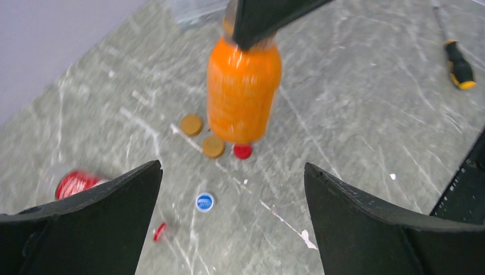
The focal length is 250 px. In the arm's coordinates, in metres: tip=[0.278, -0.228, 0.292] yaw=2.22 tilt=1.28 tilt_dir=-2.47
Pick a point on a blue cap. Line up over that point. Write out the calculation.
Blue cap: pixel (204, 203)
Going straight down, the gripper lands at: (251, 214)
Error right in the picture ≈ -0.075 m
Error up in the picture ≈ 0.015 m
Picture right, in the arm's axes = (cos(yaw), sin(yaw)) = (cos(2.22), sin(2.22)) = (-0.605, 0.797)
Picture up, in the arm's axes = (-sin(yaw), cos(yaw)) = (-0.797, -0.605)
Move = error right × picture right + error up × picture up = -0.075 × (-0.605, 0.797) + 0.015 × (-0.797, -0.605) = (0.033, -0.069) m
Target = tip + move = (0.278, -0.228) + (0.033, -0.069) = (0.311, -0.297) m
Distance to move = √(0.033² + (-0.069)²) = 0.076 m
Lined up to begin with (within 0.02 m)? 0.076 ≥ 0.02, so no
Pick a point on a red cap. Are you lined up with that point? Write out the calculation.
Red cap: pixel (241, 154)
Going straight down, the gripper lands at: (251, 214)
Error right in the picture ≈ -0.016 m
Error up in the picture ≈ 0.098 m
Picture right, in the arm's axes = (cos(yaw), sin(yaw)) = (cos(2.22), sin(2.22)) = (-0.605, 0.797)
Picture up, in the arm's axes = (-sin(yaw), cos(yaw)) = (-0.797, -0.605)
Move = error right × picture right + error up × picture up = -0.016 × (-0.605, 0.797) + 0.098 × (-0.797, -0.605) = (-0.068, -0.072) m
Target = tip + move = (0.278, -0.228) + (-0.068, -0.072) = (0.210, -0.300) m
Distance to move = √((-0.068)² + (-0.072)²) = 0.099 m
Lined up (within 0.02 m)? 0.099 ≥ 0.02, so no
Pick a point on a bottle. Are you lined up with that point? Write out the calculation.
Bottle: pixel (243, 71)
Going straight down, the gripper lands at: (251, 214)
Error right in the picture ≈ 0.006 m (as if seen from straight overhead; perspective puts the point's pixel left of the landing spot)
Error up in the picture ≈ 0.074 m
Picture right, in the arm's axes = (cos(yaw), sin(yaw)) = (cos(2.22), sin(2.22)) = (-0.605, 0.797)
Picture up, in the arm's axes = (-sin(yaw), cos(yaw)) = (-0.797, -0.605)
Move = error right × picture right + error up × picture up = 0.006 × (-0.605, 0.797) + 0.074 × (-0.797, -0.605) = (-0.063, -0.040) m
Target = tip + move = (0.278, -0.228) + (-0.063, -0.040) = (0.215, -0.268) m
Distance to move = √((-0.063)² + (-0.040)²) = 0.075 m
Lined up (within 0.02 m)? 0.075 ≥ 0.02, so no
